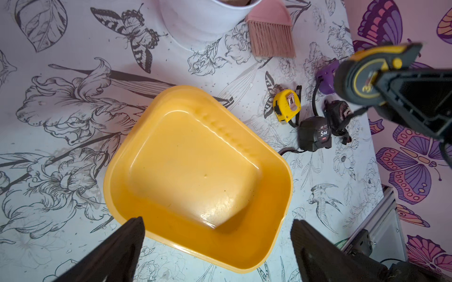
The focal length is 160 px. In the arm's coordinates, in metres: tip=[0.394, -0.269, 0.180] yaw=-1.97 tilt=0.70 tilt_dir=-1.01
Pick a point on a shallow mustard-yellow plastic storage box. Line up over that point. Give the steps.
Shallow mustard-yellow plastic storage box: at (195, 174)
Where the gripper would land: (173, 183)
Offset right in the image ~ 0.032 m
Offset up in the image ~ 0.010 m
Image right, in the arm's axes = (cos(yaw), sin(yaw)) = (cos(-1.97), sin(-1.97)) = (-0.389, -0.921)
Image up, in the arm's axes = (-sin(yaw), cos(yaw)) = (0.921, -0.389)
Move = offset right * image right + offset up * image up = 0.032 * (-0.389, -0.921) + 0.010 * (0.921, -0.389) = (-0.003, -0.033) m
Goal = tip + move = (0.394, -0.269) + (-0.003, -0.033) = (0.391, -0.302) m
Distance to move = sqrt((-0.003)**2 + (-0.033)**2) = 0.033 m
Lined up to begin with (within 0.02 m)? 0.033 >= 0.02, so no
